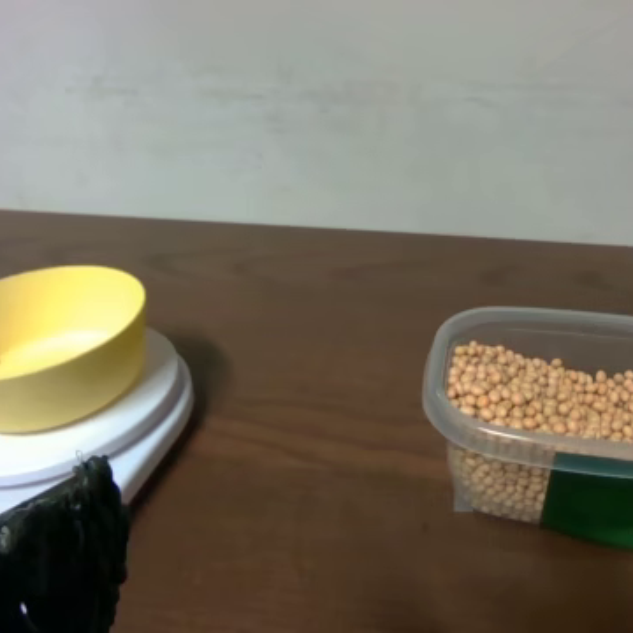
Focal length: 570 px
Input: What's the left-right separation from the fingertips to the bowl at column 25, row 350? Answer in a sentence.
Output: The TCP must translate sideways to align with the bowl at column 25, row 350, by 22.9 cm to the left.
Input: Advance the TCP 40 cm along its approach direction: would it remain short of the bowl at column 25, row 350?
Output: No
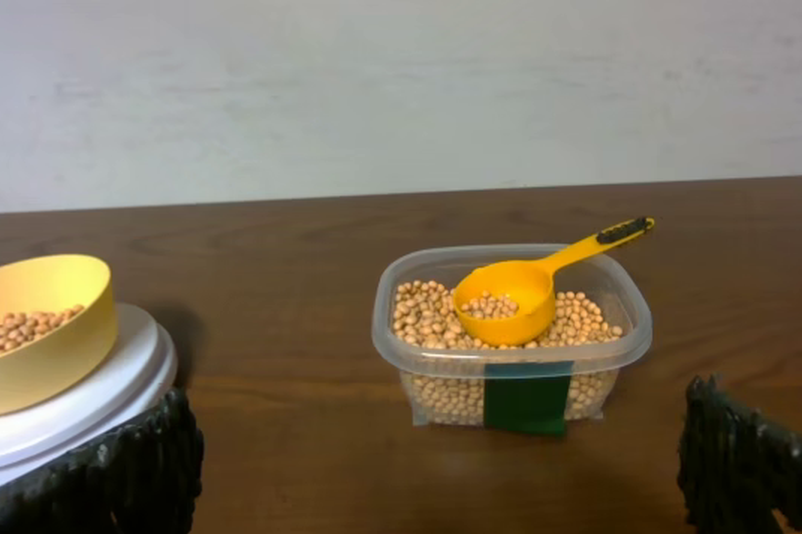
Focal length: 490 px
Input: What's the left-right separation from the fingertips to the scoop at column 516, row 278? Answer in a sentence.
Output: The TCP must translate sideways to align with the scoop at column 516, row 278, by 5.3 cm to the right.
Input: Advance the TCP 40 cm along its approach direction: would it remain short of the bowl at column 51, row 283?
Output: No
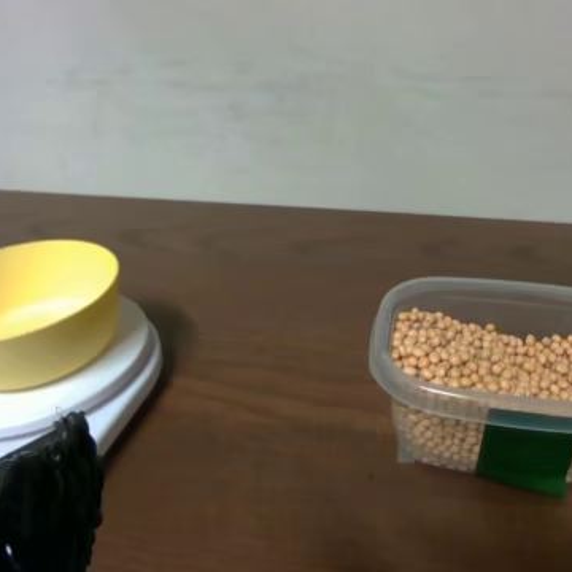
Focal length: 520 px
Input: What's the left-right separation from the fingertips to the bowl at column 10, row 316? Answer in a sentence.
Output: The TCP must translate sideways to align with the bowl at column 10, row 316, by 22.9 cm to the left.
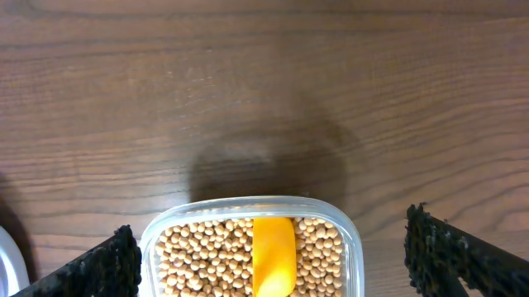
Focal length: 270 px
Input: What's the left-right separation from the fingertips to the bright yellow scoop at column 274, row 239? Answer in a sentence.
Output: The TCP must translate sideways to align with the bright yellow scoop at column 274, row 239, by 0.9 cm to the right.
